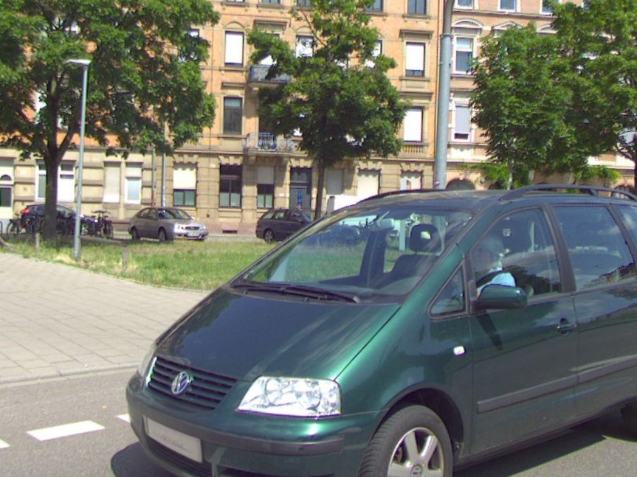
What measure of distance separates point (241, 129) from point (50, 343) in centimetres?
3241

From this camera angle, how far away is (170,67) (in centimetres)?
2188

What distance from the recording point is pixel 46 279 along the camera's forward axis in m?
13.3

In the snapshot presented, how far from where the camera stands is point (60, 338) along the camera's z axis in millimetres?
8189

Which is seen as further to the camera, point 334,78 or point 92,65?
point 334,78

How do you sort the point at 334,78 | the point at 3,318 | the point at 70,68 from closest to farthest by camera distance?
the point at 3,318
the point at 70,68
the point at 334,78

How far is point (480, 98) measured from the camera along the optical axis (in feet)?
62.0

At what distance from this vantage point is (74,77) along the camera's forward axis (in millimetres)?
19491

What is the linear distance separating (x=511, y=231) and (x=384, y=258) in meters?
1.18

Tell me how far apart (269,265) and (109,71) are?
17.3 meters

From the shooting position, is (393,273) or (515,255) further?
(393,273)

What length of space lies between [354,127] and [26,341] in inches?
660

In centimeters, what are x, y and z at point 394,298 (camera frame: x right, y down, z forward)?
(39, 30, 391)

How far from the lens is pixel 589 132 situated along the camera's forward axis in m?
25.9

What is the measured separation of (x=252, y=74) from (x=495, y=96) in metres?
22.7

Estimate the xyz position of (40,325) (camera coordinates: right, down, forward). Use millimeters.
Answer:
(-3425, 1037, 8749)

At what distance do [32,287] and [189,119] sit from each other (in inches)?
533

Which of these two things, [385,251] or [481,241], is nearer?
[481,241]

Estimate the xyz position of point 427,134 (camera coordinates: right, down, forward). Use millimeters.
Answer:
(5992, -5671, 42144)

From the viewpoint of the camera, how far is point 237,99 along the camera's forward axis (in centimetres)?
3960

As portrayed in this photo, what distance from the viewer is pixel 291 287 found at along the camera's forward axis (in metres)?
4.39

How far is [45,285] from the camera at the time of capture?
12.4 m

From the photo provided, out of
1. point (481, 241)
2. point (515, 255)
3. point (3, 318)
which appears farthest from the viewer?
point (3, 318)
